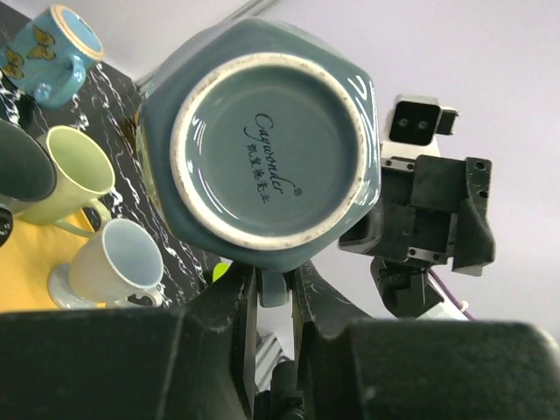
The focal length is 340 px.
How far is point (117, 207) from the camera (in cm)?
54.5
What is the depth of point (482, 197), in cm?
26.5
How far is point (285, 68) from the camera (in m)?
0.077
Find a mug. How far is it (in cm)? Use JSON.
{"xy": [47, 60], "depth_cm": 46.3}
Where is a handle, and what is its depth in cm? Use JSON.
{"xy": [49, 96], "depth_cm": 47.9}
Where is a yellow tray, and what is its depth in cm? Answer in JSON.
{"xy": [33, 249], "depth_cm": 37.3}
